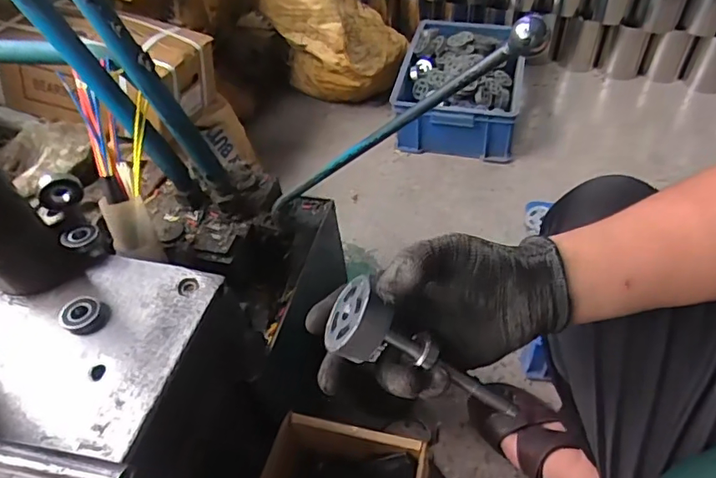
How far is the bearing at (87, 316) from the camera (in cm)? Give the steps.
Edge pixels: (58, 316), (109, 316)
Real size ≈ 4.7 cm
Size in pixels = 109 − 58 = 51 px
Focal length ≈ 520 px
Depth = focal length × real size ÷ size in pixels = 520 × 4.7 ÷ 51 = 47.9 cm
